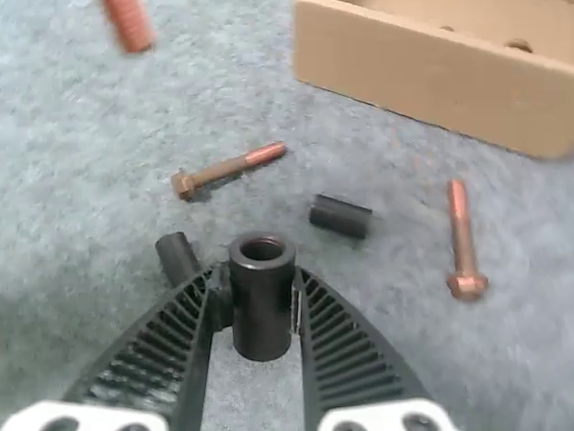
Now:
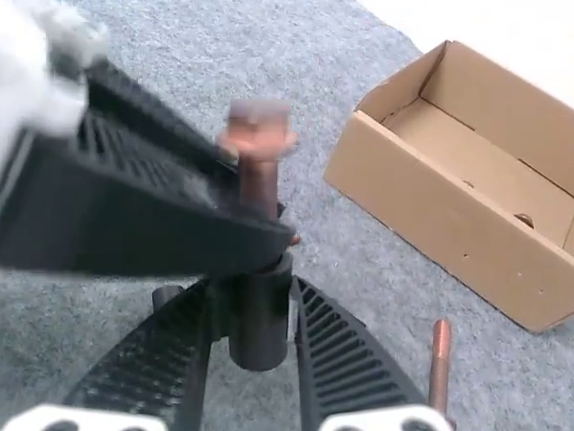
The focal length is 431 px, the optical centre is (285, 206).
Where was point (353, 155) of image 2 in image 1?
[314, 43]
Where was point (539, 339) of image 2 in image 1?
[563, 165]
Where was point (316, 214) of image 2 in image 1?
[299, 118]
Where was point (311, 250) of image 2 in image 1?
[302, 156]
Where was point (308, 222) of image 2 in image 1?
[292, 128]
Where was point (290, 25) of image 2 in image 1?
out of view
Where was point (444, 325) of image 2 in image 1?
[456, 185]
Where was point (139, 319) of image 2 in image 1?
[155, 275]
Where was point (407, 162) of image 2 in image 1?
[370, 29]
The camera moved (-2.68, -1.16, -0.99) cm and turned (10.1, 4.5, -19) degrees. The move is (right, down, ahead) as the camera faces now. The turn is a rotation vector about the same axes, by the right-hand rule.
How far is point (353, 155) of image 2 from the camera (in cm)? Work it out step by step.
In image 1: (314, 43)
Lens distortion: small
With the camera's turn undone = (314, 43) rotated by (-10.1, -4.5, 19) degrees = (317, 136)
Parallax in x = 317 − 353 = -36 px
Pixels from centre = 317 − 285 = 32 px
Depth = (focal length × move right − pixels from centre × move ahead) ÷ parallax = (431 × (-2.68) − 32 × (-0.99)) ÷ (-36) = (-1155.08 − (-31.68)) ÷ (-36) = -1123.4 ÷ (-36) = 31.2 cm
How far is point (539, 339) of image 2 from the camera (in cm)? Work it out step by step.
In image 1: (563, 165)
Lens distortion: small
With the camera's turn undone = (563, 165) rotated by (-10.1, -4.5, 19) degrees = (508, 325)
Parallax in x = 508 − 539 = -31 px
Pixels from centre = 508 − 285 = 223 px
Depth = (focal length × move right − pixels from centre × move ahead) ÷ parallax = (431 × (-2.68) − 223 × (-0.99)) ÷ (-31) = (-1155.08 − (-220.77)) ÷ (-31) = -934.31 ÷ (-31) = 30.1 cm
